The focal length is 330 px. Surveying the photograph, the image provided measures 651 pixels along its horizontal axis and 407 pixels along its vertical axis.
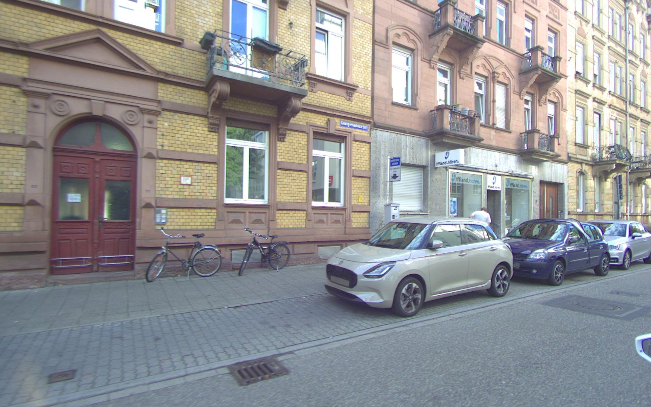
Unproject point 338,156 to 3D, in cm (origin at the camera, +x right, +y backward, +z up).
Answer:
(32, -1041, 149)

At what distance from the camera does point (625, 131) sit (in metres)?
22.8

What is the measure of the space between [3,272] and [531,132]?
58.9 ft

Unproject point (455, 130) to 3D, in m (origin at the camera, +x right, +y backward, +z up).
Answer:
(4.60, -11.99, 2.59)

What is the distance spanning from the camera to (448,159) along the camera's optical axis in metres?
11.7

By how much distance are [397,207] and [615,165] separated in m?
16.9

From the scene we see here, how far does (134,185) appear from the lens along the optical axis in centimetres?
736

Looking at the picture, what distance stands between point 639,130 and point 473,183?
67.1ft

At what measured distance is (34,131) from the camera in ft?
21.0

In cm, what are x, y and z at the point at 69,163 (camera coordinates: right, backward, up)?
(-536, -693, 85)

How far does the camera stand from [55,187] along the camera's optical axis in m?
6.83

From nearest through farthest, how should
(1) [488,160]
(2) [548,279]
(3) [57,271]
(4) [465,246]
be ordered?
(4) [465,246], (3) [57,271], (2) [548,279], (1) [488,160]

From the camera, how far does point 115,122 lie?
24.1 feet

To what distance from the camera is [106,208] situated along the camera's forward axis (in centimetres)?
730

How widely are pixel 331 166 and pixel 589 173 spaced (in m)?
17.0

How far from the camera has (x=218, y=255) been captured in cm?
768

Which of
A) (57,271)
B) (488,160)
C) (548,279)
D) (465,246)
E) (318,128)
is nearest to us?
(465,246)

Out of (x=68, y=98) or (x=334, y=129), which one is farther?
(x=334, y=129)

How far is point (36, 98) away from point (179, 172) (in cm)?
285

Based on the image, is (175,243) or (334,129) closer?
(175,243)

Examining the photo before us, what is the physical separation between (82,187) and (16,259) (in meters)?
1.72

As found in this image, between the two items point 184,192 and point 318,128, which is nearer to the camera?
point 184,192

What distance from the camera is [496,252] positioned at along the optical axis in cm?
636
